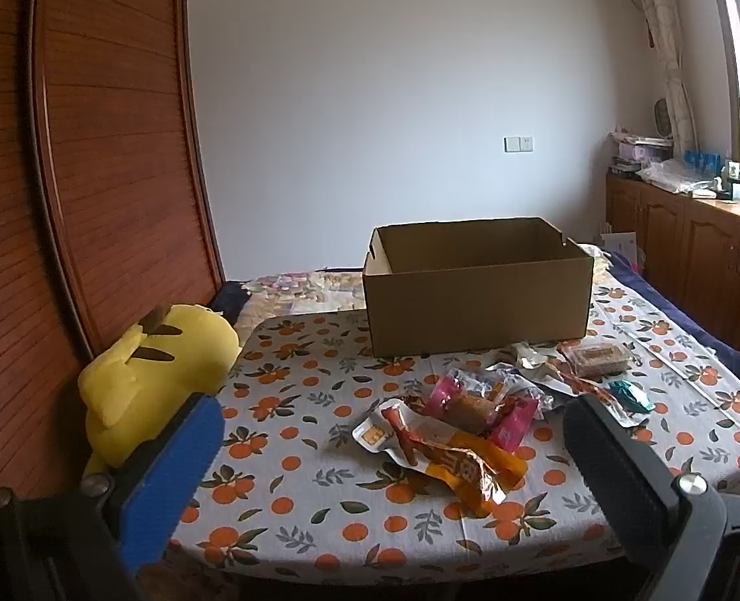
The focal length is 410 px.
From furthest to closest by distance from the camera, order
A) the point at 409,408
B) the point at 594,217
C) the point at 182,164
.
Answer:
1. the point at 594,217
2. the point at 182,164
3. the point at 409,408

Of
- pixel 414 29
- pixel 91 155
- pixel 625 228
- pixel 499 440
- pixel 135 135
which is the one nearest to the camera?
pixel 499 440

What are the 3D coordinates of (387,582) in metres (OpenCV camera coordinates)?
(0.011, 0.234, 0.277)

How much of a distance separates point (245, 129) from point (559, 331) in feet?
6.98

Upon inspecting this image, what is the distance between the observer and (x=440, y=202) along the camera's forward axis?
226.3cm

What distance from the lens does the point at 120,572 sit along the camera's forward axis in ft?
0.16

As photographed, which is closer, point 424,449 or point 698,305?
point 424,449

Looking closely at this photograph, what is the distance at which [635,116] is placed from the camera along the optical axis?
6.396ft

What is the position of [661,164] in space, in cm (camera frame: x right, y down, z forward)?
(156.0, -71.6, 167.9)

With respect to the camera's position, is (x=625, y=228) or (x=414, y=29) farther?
(x=625, y=228)

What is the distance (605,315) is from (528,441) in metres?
0.32

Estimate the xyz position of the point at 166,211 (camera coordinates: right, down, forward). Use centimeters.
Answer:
(-59.7, -25.2, 106.2)

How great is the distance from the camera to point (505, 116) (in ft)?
6.68

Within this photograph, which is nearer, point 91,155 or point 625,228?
point 91,155

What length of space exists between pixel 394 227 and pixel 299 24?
1861 millimetres

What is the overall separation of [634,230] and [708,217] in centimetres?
65.5

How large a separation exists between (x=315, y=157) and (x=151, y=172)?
131.8 cm

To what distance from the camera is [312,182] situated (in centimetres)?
223.5

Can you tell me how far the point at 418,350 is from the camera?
0.54 m

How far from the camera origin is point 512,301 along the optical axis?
503 mm

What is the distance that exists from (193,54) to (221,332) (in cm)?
203.4

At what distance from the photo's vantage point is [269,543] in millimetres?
292

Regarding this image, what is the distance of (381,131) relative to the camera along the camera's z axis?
2.11 m
